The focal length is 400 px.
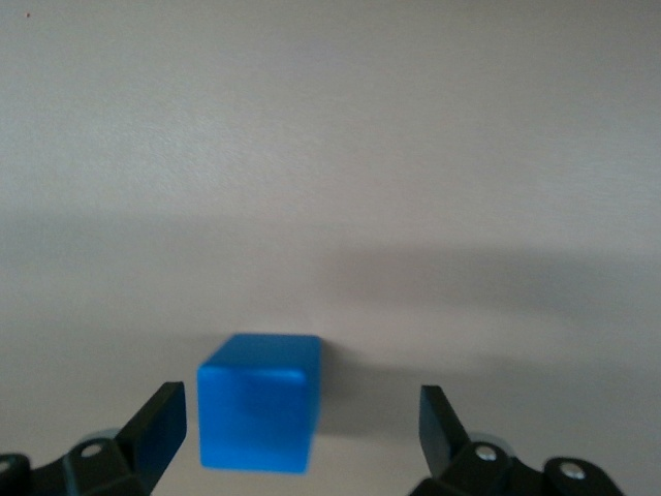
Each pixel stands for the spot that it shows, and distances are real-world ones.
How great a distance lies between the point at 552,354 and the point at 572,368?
0.043ft

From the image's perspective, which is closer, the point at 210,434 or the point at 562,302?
the point at 210,434

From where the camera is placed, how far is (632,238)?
0.198m

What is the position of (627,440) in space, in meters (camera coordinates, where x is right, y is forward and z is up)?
(0.156, 0.209, -0.101)

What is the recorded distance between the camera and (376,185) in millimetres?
206

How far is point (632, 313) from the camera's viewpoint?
7.96 inches

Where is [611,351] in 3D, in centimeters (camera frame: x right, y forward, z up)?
(14.5, 20.5, -5.3)

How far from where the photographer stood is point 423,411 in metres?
0.140

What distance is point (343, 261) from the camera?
0.211 meters

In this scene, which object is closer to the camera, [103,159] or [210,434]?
[210,434]

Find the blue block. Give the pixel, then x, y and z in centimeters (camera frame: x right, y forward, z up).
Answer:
[258,412], at (-3.2, 17.2, -7.1)

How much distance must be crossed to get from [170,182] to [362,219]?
0.343ft

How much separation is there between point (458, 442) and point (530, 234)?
127 mm

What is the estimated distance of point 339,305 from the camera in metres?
0.214

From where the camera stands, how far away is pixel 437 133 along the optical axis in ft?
0.658

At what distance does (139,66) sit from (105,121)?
0.113 feet

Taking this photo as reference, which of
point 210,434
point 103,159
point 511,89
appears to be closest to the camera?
point 210,434

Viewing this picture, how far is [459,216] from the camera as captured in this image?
8.03 inches
